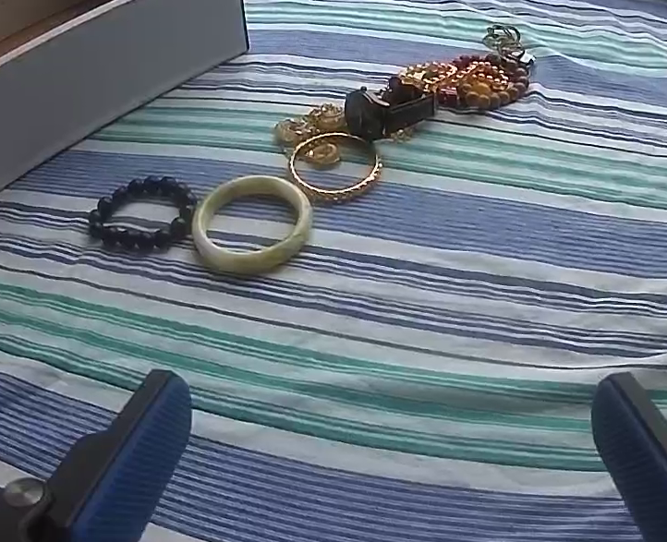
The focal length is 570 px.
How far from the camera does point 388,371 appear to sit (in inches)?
11.71

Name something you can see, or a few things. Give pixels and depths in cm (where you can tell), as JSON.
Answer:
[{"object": "dark bead bracelet", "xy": [140, 210]}, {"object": "dark watch", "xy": [388, 111], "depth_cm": 39.1}, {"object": "long white box", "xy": [9, 95], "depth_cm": 36.9}, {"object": "gold bangle", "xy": [334, 166]}, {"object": "pale green bangle", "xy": [254, 224]}]

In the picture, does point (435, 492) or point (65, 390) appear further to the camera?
point (65, 390)

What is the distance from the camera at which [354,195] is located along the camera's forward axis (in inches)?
15.00

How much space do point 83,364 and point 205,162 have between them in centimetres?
18.0

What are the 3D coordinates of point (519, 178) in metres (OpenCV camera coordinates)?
(0.131, -0.064, 0.383)

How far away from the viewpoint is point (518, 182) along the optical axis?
38.1 centimetres

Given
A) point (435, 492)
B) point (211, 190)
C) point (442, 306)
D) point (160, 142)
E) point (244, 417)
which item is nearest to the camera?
point (435, 492)

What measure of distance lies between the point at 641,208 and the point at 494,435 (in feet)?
0.677

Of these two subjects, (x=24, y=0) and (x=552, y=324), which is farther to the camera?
(x=24, y=0)

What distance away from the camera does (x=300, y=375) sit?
29.9 cm

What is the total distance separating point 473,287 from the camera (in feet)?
1.075

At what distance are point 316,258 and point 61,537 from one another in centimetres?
28.3

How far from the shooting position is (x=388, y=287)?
0.332 metres

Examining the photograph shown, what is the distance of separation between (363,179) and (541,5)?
357mm

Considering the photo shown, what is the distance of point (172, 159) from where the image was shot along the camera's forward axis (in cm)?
41.7

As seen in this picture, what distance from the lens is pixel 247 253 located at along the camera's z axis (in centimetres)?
34.1

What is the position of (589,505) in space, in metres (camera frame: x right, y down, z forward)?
(0.120, 0.117, 0.239)
